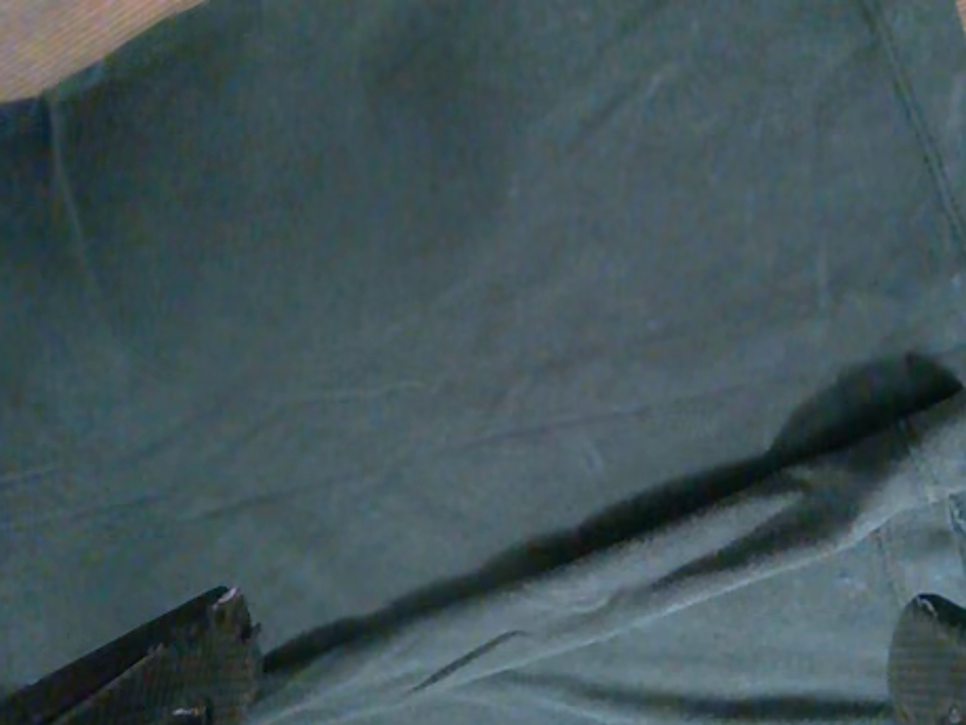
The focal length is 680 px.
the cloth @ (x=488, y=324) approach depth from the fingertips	7 in
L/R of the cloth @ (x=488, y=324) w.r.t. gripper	left
